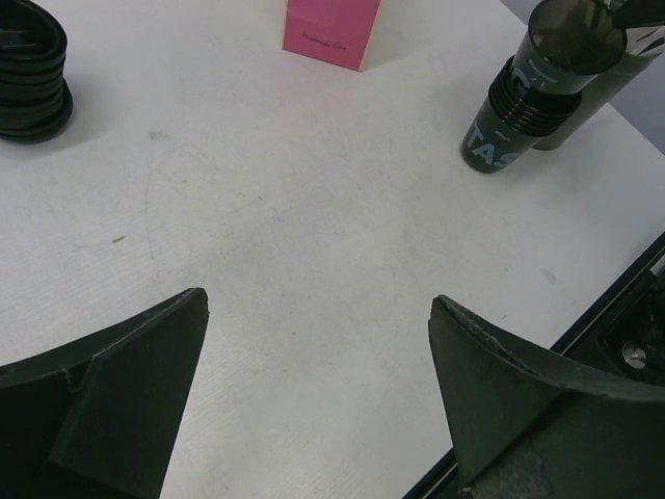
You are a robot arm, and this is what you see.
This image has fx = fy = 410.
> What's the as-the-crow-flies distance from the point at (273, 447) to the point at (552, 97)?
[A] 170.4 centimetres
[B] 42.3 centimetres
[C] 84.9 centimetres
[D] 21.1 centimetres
[B] 42.3 centimetres
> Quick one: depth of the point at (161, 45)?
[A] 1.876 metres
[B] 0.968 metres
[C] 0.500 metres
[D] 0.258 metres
[C] 0.500 metres
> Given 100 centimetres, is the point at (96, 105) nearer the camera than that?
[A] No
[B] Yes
[B] Yes
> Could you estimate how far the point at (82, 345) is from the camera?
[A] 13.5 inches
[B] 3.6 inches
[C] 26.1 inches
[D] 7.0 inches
[B] 3.6 inches
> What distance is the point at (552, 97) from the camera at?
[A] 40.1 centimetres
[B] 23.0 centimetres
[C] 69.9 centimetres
[A] 40.1 centimetres
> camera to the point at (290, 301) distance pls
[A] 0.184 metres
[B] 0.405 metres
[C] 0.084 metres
[B] 0.405 metres
